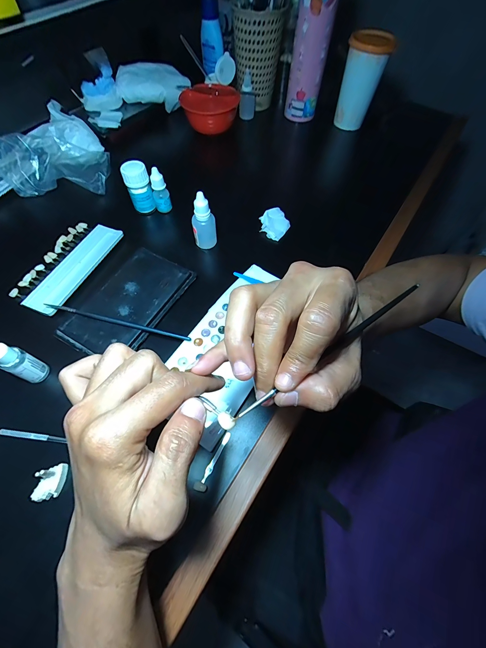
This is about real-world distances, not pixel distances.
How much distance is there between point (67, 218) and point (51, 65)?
278 millimetres

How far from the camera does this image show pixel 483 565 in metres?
0.198

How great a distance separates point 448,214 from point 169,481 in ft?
4.440

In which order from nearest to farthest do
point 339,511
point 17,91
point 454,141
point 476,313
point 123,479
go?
point 123,479 < point 476,313 < point 339,511 < point 17,91 < point 454,141

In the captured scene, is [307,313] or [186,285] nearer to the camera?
[307,313]

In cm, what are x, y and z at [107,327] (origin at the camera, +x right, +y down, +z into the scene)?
(-15.3, 0.4, 31.1)

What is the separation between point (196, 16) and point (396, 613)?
0.859 meters

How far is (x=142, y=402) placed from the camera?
149 millimetres

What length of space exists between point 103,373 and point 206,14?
2.095ft

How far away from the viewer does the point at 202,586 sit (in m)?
0.216

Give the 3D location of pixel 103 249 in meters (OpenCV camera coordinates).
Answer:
(-0.194, -0.104, 0.381)

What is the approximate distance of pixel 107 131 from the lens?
0.494 meters

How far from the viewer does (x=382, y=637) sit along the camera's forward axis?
0.251m

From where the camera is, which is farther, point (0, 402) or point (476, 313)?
point (0, 402)

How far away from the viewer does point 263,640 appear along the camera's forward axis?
44.9 cm

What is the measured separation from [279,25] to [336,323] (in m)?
0.583

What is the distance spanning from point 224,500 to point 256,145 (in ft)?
2.123

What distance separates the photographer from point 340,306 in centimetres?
15.5

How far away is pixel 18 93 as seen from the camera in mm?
477

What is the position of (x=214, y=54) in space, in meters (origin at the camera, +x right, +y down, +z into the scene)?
(-0.053, -0.502, 0.512)

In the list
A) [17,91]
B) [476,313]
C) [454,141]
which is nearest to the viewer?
[476,313]

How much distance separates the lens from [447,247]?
1255mm

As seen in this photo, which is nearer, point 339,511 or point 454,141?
point 339,511
